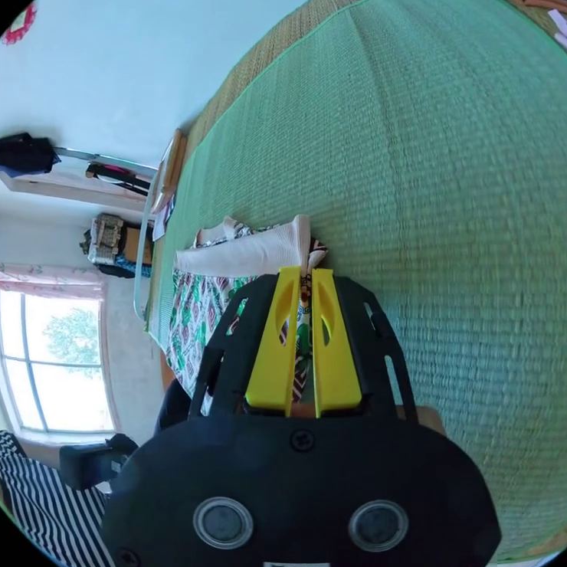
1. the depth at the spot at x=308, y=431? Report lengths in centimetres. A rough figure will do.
Approximately 5 cm.
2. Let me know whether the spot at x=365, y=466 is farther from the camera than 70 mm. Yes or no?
No.
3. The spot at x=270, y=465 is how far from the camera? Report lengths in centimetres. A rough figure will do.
Approximately 4 cm.
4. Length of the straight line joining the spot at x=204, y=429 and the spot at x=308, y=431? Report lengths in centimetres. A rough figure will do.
Approximately 3 cm.
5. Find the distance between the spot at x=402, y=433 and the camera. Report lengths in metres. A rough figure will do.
Approximately 0.04 m.
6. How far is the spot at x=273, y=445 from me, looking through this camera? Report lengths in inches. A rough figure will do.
Approximately 2 in.
